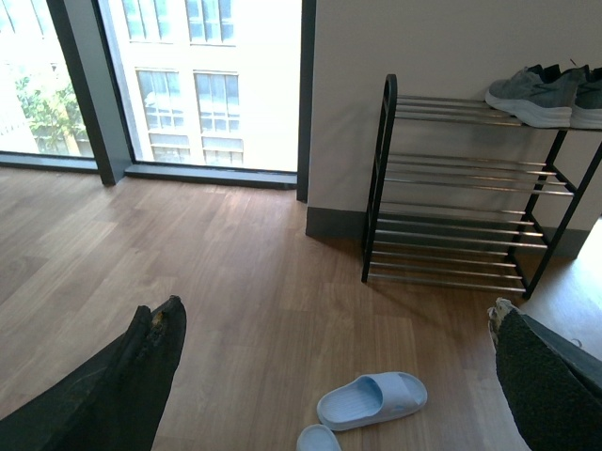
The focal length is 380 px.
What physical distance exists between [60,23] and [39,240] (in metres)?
0.742

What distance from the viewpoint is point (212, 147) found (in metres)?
1.693

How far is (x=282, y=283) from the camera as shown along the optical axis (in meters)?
1.040

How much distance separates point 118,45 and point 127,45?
3.8 centimetres

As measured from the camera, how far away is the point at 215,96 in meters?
1.571

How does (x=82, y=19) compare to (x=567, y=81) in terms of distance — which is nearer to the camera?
(x=567, y=81)

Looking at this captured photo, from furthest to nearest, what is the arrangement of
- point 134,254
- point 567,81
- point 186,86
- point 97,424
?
point 186,86 > point 134,254 > point 567,81 > point 97,424

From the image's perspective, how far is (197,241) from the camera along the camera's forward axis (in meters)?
1.205

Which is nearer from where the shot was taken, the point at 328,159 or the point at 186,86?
the point at 328,159

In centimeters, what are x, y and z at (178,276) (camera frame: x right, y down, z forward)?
(-34.8, 13.1, 106.7)

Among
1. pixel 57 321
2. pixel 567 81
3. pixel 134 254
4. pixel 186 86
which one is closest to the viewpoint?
pixel 567 81

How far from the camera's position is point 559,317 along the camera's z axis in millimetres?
945

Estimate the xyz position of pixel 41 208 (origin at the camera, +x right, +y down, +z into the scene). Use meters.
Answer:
(-0.962, -0.084, 1.382)

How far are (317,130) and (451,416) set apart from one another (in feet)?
2.568

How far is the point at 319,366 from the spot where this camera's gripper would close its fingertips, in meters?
0.782

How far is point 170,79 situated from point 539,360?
5.643 feet

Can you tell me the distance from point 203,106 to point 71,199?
25.35 inches

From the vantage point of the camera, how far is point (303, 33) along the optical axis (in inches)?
45.62

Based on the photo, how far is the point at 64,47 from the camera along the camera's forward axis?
1.313 meters

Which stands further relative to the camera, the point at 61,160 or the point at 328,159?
the point at 61,160

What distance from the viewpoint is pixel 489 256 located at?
1.153m

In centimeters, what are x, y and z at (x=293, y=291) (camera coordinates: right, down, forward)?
(-1.8, 16.4, 101.2)

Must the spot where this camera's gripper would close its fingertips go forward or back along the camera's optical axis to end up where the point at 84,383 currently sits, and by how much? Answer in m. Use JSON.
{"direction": "back", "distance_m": 0.035}

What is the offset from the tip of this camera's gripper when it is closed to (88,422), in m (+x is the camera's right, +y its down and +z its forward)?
(-0.044, 0.010, -0.040)

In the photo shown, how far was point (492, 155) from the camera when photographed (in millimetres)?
1076

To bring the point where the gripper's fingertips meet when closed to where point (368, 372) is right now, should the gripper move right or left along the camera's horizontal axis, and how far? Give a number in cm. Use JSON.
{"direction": "right", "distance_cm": 13.8}

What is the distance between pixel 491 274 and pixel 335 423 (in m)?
0.653
